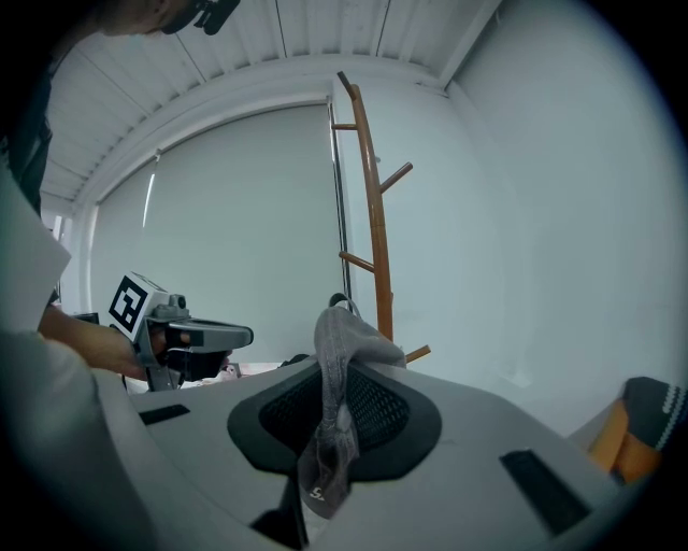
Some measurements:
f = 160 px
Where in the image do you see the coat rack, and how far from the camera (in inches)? (376, 237), 12.6 in
